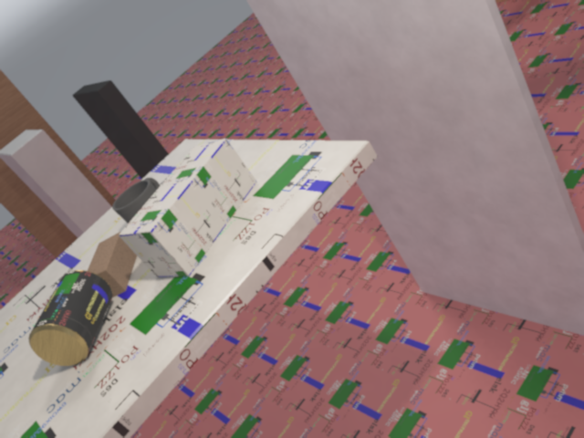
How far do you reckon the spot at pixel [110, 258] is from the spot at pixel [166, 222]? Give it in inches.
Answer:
roughly 5.6 inches
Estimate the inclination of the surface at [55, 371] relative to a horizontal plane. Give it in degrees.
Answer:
roughly 0°
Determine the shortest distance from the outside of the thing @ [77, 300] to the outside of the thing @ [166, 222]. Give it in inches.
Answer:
roughly 2.2 inches
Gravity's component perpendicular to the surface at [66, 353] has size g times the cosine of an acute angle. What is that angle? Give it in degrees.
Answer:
roughly 90°
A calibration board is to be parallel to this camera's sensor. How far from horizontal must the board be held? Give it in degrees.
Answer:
roughly 61°
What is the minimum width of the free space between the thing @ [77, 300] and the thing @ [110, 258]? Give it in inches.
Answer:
roughly 0.3 inches
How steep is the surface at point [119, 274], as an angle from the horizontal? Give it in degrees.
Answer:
roughly 90°
